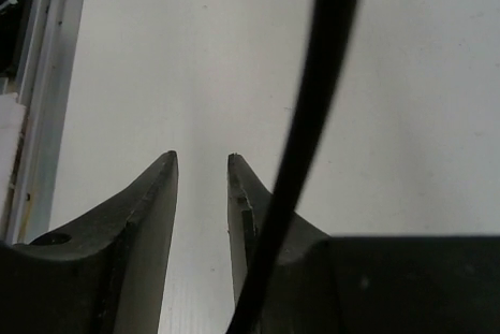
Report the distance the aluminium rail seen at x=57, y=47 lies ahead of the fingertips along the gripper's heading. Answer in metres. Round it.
0.25 m.

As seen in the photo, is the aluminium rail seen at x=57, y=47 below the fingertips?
No.

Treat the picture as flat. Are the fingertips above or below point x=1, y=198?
Above.

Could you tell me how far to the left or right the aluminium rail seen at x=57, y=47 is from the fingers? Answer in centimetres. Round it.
Left: 16 cm.

